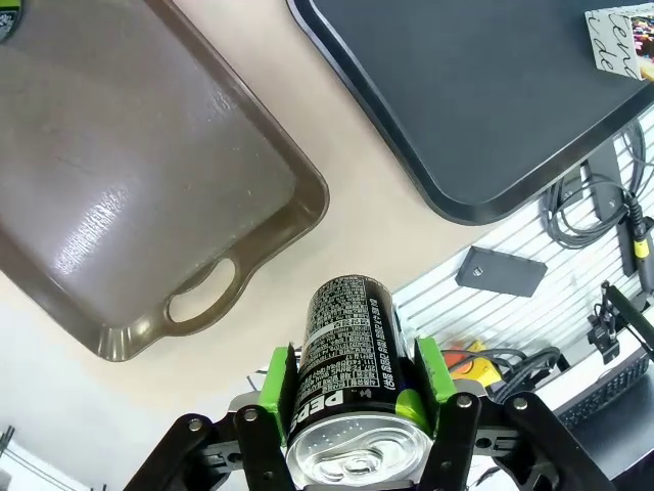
[request] Find how much deeper the surface at (51, 310) is than the surface at (507, 425) in this image. A rough figure will do.
[reply] 8 in
[request] What is the distance between the camera and the surface at (480, 363)? A rough figure will do.
[reply] 22 in
[request] Is the surface at (196, 324) further away from the camera than the can at (347, 369)? Write 1 for yes and 0 for no.
[reply] 1
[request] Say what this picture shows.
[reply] A robotic gripper is holding a drink can near two trays on a pale tabletop, with cables and equipment off to the right.
[request] Is the surface at (141, 301) nearer the camera than the surface at (254, 434) is? Write 1 for yes and 0 for no.
[reply] 0
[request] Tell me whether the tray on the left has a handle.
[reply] Yes, it does.
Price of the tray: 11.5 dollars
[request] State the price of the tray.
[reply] 11.5 dollars
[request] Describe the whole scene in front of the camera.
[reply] A gripper with green pads holds a black Pepsi can over a light-coloured surface. A brown tray with a handle is on the left and a dark tray is at the upper right, with a small patterned box on it. Cables and other equipment lie on a white slatted surface at the right.
